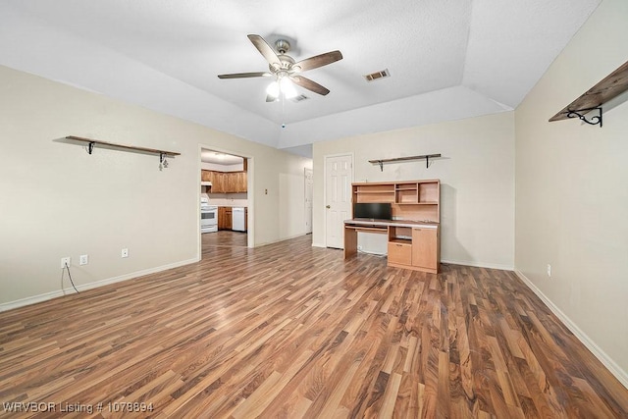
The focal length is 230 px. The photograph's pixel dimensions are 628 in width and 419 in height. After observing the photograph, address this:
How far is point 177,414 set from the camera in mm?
1262

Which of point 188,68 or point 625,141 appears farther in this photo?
point 188,68

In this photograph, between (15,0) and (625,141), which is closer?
(625,141)

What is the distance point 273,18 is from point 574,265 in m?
3.68

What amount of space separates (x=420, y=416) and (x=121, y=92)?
473 cm

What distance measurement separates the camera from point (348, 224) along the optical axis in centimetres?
467

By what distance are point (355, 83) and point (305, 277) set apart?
3.13 m

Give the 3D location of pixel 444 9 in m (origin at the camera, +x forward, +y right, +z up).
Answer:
(2.16, 1.22, 1.89)

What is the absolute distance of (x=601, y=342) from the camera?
5.56 feet

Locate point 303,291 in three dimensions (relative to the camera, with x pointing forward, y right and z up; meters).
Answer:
(2.98, -0.13, -1.07)

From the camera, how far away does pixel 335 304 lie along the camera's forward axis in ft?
8.60

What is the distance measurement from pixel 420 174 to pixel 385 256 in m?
1.82

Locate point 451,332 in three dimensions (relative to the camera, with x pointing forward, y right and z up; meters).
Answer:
(2.06, 1.24, -1.10)

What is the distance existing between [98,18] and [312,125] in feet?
12.2

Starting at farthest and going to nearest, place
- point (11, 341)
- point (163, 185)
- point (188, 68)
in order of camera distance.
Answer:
point (163, 185)
point (188, 68)
point (11, 341)

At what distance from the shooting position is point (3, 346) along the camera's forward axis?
6.12 feet

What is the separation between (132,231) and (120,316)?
159 centimetres

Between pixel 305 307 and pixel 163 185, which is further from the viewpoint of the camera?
pixel 163 185

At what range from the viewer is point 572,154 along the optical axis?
2117mm

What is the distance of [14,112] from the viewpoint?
8.25ft

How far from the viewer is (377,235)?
16.5ft

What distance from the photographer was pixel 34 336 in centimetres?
201

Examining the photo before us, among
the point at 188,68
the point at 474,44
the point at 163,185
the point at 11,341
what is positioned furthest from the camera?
the point at 163,185
